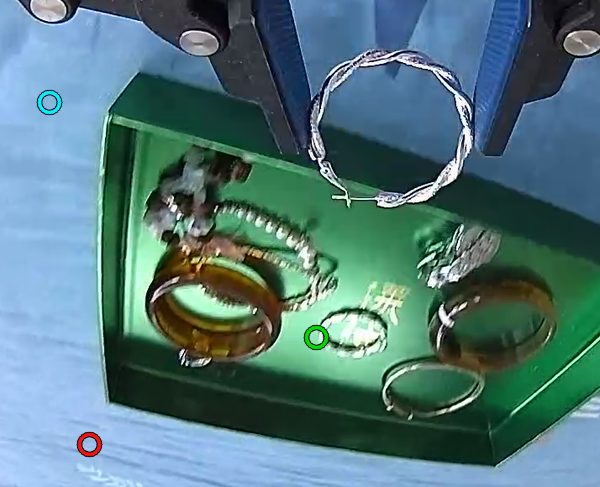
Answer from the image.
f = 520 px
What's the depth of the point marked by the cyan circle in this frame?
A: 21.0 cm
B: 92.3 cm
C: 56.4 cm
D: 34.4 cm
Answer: A
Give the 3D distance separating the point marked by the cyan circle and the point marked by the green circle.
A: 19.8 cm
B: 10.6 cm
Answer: A
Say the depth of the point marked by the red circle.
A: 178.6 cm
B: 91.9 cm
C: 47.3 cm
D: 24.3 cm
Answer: C
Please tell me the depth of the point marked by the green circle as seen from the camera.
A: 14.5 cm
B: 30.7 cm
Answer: B
